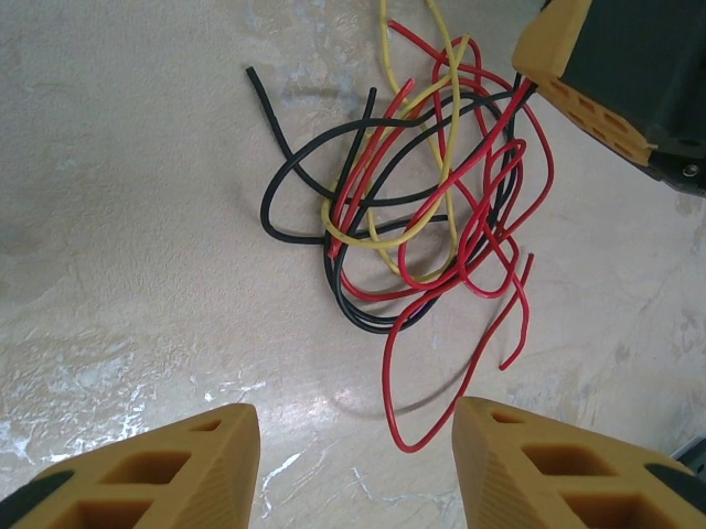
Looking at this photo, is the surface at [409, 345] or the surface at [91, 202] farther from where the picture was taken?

the surface at [409, 345]

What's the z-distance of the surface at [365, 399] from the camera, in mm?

211 mm

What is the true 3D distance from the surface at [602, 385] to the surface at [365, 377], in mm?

231 mm

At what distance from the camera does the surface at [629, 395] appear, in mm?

358 mm

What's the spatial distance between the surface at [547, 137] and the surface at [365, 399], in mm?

204 mm

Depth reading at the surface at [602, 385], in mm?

334 mm

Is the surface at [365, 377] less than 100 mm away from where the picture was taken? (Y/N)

N

